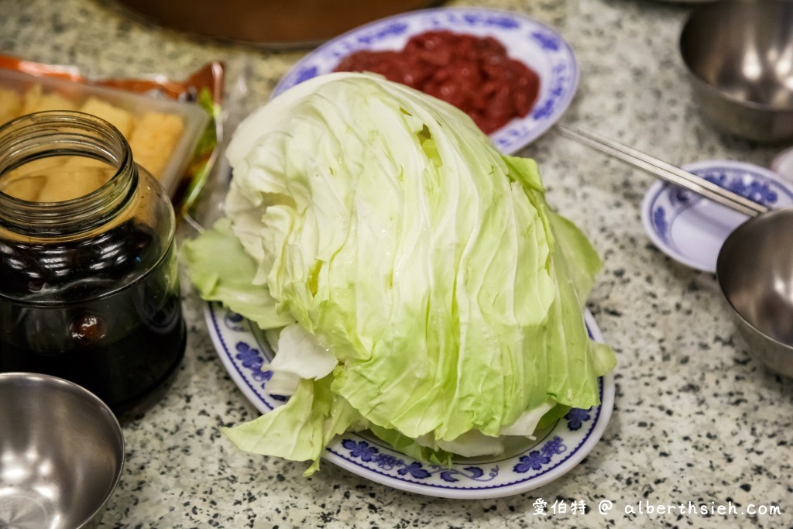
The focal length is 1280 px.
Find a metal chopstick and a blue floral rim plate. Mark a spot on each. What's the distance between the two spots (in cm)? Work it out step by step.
Metal chopstick: pixel (666, 171), depth ≈ 77.0 cm
Blue floral rim plate: pixel (404, 467), depth ≈ 65.1 cm
Difference across the image ≈ 22.4 cm
Depth difference = 77.0 - 65.1 = 11.9 cm
Straight-line distance = √(difference across the image² + depth difference²) = √(22.4² + 11.9²) = 25.4 cm
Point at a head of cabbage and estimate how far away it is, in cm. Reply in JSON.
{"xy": [398, 276], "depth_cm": 62.7}
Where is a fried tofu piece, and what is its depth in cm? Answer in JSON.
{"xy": [156, 140], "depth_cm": 78.1}
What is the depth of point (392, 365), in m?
0.619
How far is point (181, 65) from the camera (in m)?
0.919
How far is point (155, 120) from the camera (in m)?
0.788
